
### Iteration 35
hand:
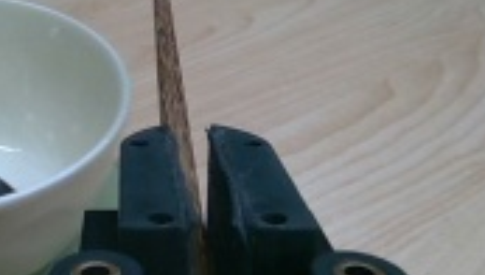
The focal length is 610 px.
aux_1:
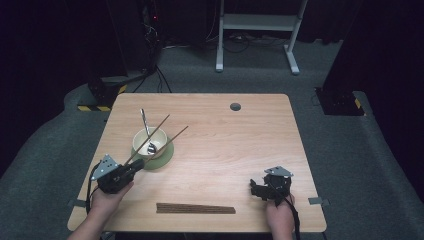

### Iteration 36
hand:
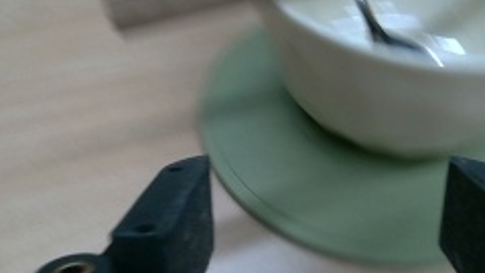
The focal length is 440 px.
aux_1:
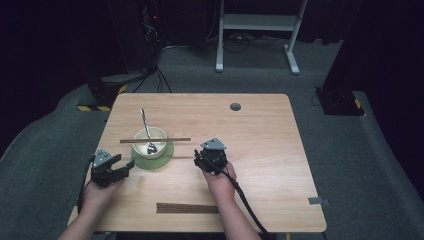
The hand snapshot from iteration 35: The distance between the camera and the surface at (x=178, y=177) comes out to 9.2 centimetres.
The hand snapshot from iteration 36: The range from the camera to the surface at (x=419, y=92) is 11.8 centimetres.
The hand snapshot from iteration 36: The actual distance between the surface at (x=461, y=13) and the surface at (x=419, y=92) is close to 9.9 centimetres.
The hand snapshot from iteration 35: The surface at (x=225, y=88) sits 33.3 centimetres from the camera.
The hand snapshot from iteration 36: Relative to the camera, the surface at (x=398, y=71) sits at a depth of 11.4 centimetres.
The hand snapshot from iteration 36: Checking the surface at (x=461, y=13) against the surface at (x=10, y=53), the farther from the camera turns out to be the surface at (x=10, y=53).
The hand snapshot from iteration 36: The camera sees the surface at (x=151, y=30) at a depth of 24.3 centimetres.
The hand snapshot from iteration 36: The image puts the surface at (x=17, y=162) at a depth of 18.7 centimetres.
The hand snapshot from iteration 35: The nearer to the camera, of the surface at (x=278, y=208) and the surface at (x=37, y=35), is the surface at (x=278, y=208).
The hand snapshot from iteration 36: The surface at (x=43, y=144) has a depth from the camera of 19.3 centimetres.
